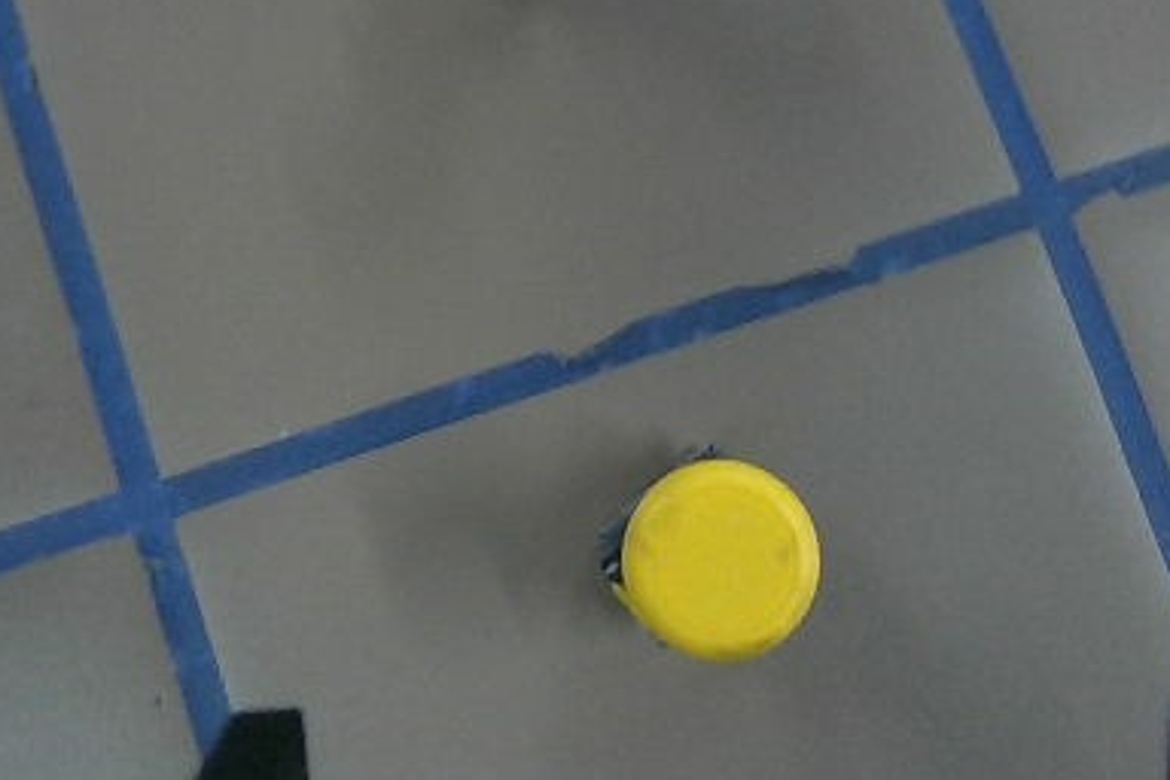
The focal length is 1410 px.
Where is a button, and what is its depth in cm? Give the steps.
Pixel: (720, 556)
Endpoints: (647, 489), (791, 633)
Apparent size = √((791 - 647)² + (633 - 489)²) = 204 px
Actual size ≈ 3.9 cm
Depth = focal length · actual size / apparent size = 1410 · 3.9 / 204 = 27.0 cm
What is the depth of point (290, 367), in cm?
35.2
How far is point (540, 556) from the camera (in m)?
0.35
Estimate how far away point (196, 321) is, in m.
0.35
